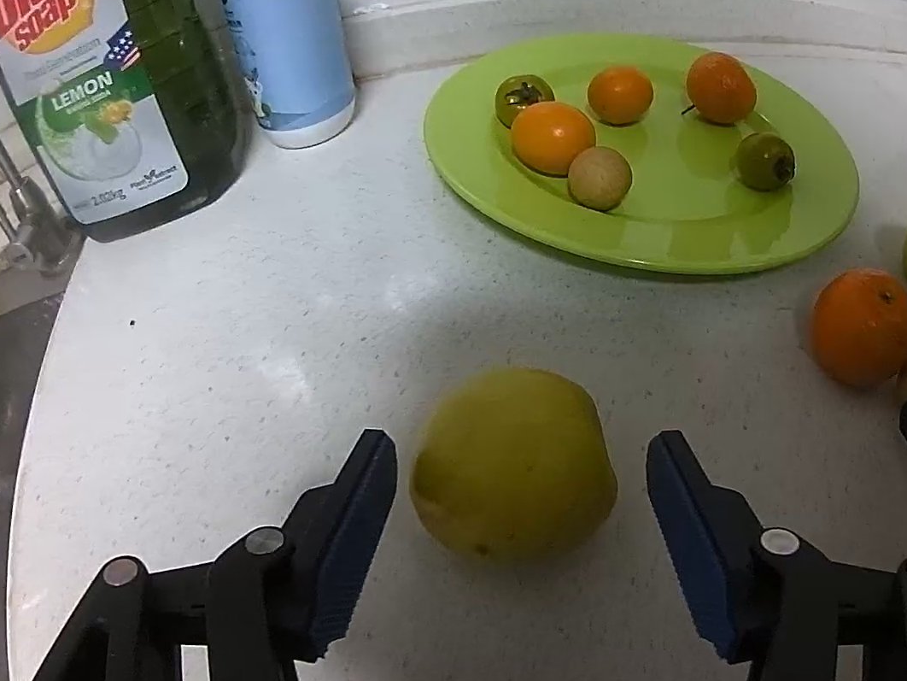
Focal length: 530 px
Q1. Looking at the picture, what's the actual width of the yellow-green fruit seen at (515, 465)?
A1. about 4.6 cm

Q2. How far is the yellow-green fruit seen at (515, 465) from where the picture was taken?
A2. about 10.5 cm

